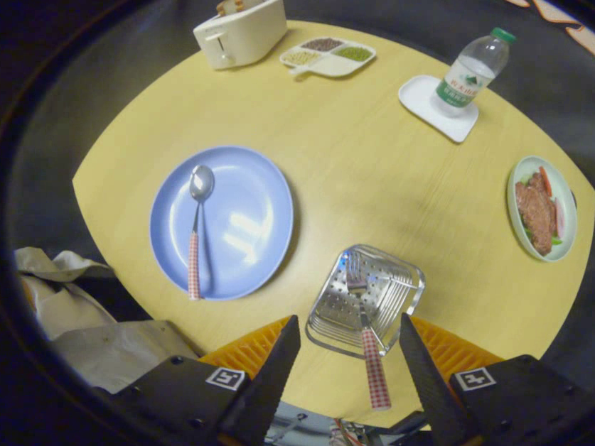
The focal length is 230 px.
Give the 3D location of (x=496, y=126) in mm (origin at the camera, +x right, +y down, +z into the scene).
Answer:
(333, -208, 264)

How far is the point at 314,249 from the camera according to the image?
0.29 metres

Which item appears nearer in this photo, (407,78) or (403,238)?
(403,238)

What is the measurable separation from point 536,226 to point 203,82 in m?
0.68

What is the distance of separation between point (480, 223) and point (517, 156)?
18.3cm

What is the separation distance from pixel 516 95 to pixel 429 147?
1.200 feet

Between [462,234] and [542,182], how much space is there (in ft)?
0.64

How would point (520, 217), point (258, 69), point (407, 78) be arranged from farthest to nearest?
point (258, 69)
point (407, 78)
point (520, 217)

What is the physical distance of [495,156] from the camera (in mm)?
258

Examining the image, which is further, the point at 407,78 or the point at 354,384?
the point at 407,78

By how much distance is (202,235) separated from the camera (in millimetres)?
303

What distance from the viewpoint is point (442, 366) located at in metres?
0.07

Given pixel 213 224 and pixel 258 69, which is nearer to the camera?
pixel 213 224

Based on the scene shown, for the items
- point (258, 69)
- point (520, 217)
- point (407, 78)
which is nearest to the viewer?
point (520, 217)

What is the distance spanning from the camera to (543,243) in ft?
0.63

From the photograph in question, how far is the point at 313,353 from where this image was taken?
0.26 metres

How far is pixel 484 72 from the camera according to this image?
159 mm

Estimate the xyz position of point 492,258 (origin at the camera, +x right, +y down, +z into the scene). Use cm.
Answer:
(26.7, 5.8, 23.6)

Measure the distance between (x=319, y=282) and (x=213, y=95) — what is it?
1.380ft

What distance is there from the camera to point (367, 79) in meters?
0.32

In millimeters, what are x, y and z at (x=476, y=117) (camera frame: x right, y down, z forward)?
(282, -214, 265)

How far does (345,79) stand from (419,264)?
1.183 feet

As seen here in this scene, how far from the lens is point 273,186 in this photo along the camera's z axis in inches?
11.42
